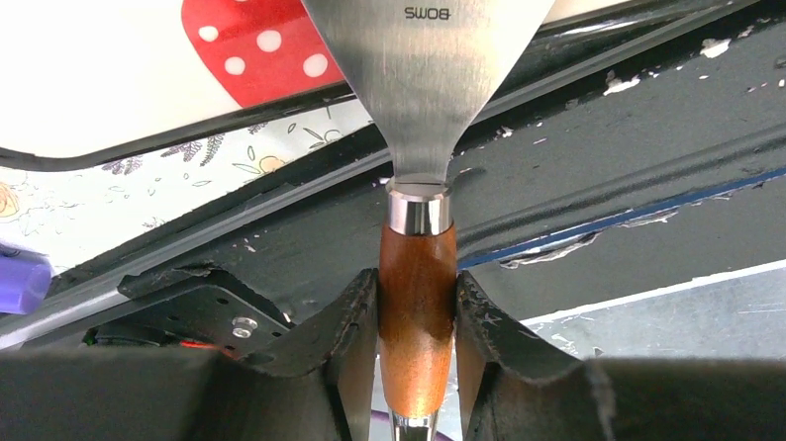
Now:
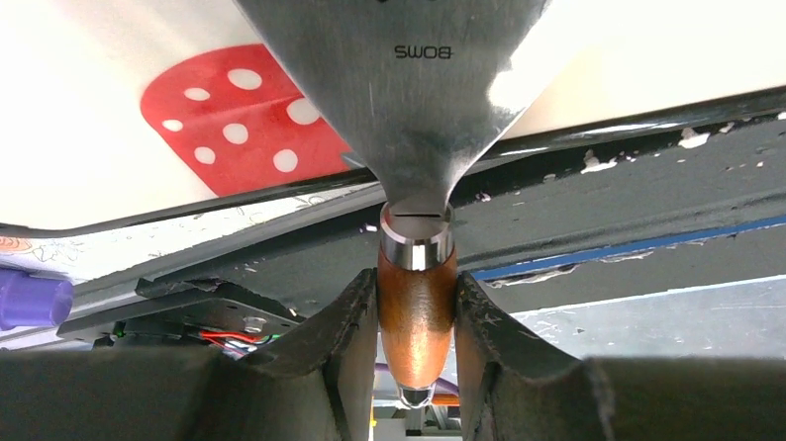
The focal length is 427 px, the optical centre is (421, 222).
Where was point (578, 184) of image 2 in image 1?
[601, 111]
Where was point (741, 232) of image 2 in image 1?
[768, 181]
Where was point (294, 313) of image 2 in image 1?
[288, 319]
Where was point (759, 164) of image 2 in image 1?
[781, 83]
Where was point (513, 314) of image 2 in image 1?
[527, 323]
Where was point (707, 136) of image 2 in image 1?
[728, 43]
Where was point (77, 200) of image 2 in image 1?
[83, 132]
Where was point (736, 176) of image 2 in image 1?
[758, 100]
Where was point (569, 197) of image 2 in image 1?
[591, 131]
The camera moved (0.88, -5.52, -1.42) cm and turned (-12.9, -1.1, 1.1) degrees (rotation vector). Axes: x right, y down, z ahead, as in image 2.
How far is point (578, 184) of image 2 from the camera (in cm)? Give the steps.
Same point in image 1: (601, 111)
Lens distortion: small
With the camera's turn undone = (601, 111) rotated by (12.9, 1.1, -1.1) degrees = (625, -6)
Parallax in y = -6 − 184 = -190 px
Pixels from centre = -6 − 222 = -228 px
Depth = (focal length × move down − pixels from centre × move ahead) ÷ parallax = (427 × (-5.52) − (-228) × (-1.42)) ÷ (-190) = (-2357.04 − 323.76) ÷ (-190) = -2680.8 ÷ (-190) = 14.1 cm
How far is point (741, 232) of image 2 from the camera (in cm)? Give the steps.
Same point in image 1: (768, 181)
Lens distortion: small
With the camera's turn undone = (768, 181) rotated by (12.9, 1.1, -1.1) degrees = (798, 71)
Parallax in y = 71 − 232 = -161 px
Pixels from centre = 71 − 222 = -151 px
Depth = (focal length × move down − pixels from centre × move ahead) ÷ parallax = (427 × (-5.52) − (-151) × (-1.42)) ÷ (-161) = (-2357.04 − 214.42) ÷ (-161) = -2571.46 ÷ (-161) = 16.0 cm
